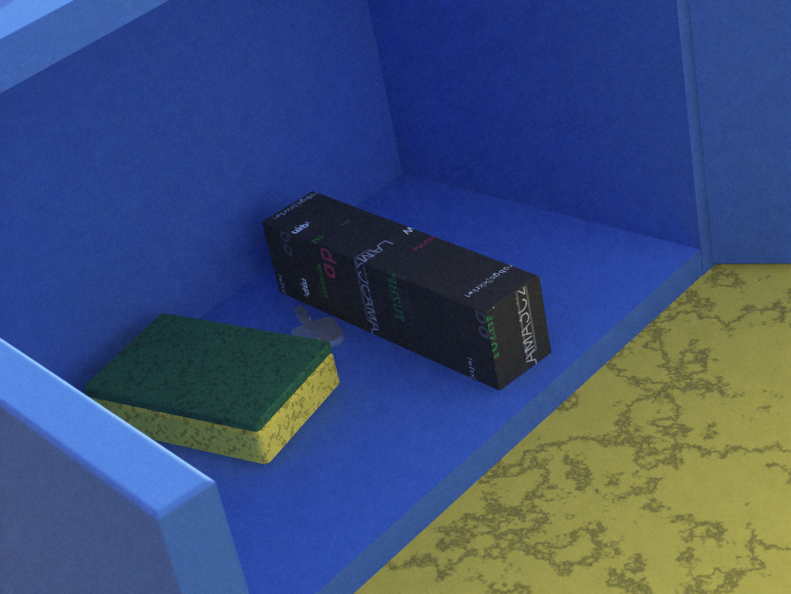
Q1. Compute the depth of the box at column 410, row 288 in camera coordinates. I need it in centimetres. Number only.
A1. 85.8

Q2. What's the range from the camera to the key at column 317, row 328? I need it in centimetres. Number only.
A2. 91.7

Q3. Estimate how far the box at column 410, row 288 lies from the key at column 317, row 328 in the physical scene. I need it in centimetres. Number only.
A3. 8.0

